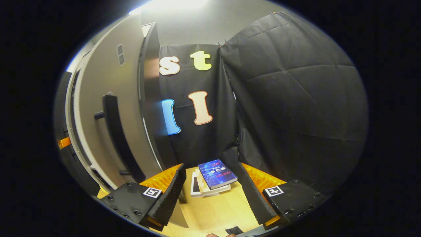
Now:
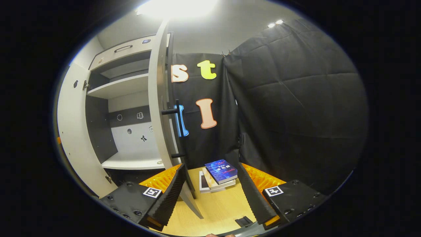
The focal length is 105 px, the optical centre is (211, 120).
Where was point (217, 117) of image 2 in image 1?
[213, 111]
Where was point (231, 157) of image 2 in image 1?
[229, 156]
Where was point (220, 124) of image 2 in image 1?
[217, 120]
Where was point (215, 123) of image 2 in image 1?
[210, 118]
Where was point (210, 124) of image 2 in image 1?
[205, 120]
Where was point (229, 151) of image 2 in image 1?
[226, 148]
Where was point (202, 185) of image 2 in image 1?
[194, 189]
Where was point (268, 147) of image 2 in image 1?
[269, 146]
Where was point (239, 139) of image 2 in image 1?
[237, 135]
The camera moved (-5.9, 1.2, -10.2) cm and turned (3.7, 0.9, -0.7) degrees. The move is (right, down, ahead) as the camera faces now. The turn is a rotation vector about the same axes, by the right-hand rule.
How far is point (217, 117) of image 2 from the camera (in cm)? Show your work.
In image 1: (213, 111)
Lens distortion: small
Without the rotation = (213, 111) rotated by (-3.7, -0.9, 0.7) degrees = (211, 118)
Disparity in x = 211 - 217 = -6 px, too small to triangulate
Depth by eye ~ 105.0 cm
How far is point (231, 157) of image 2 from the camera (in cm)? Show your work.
In image 1: (229, 156)
Lens distortion: too large to triangulate
Depth by eye ~ 105.4 cm
